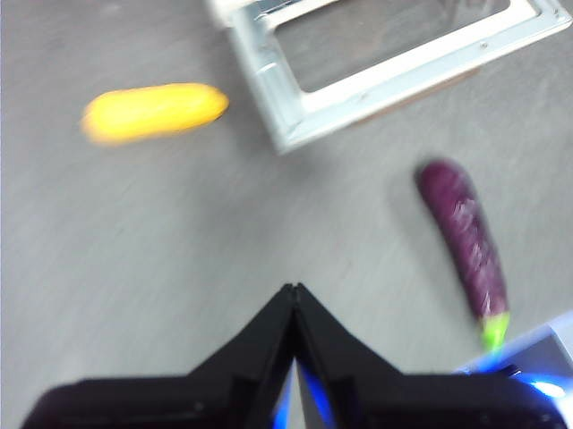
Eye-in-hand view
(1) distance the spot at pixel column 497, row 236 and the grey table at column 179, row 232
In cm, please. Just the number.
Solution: 31.4
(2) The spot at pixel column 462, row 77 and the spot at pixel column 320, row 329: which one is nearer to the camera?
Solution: spot at pixel column 320, row 329
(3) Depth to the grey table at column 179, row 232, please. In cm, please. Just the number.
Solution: 42.1
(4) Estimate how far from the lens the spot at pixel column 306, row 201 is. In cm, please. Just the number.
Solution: 41.7
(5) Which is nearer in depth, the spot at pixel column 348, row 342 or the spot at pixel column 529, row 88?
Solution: spot at pixel column 348, row 342
